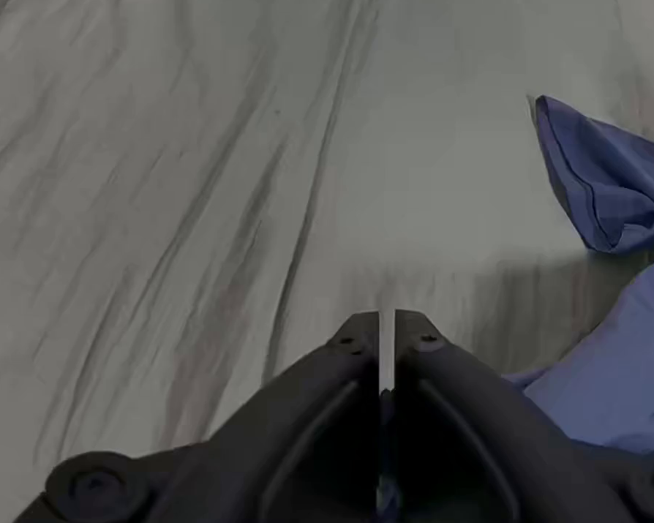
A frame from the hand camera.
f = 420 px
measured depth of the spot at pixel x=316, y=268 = 25 centimetres
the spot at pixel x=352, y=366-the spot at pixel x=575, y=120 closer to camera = the spot at pixel x=352, y=366
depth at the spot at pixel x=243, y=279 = 24 centimetres
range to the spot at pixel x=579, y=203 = 26 centimetres
